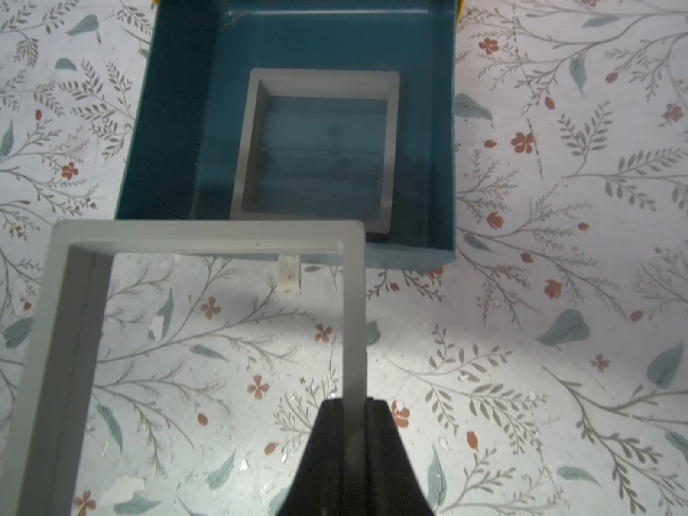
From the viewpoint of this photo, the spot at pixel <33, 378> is 0.106 metres away.
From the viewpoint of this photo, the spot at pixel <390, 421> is 0.082 metres away.
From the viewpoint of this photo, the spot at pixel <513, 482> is 0.177 metres away.
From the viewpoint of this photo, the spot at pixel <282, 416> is 0.193 metres away.
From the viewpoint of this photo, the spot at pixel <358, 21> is 0.232 metres away.
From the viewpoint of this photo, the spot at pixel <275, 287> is 0.206 metres away.
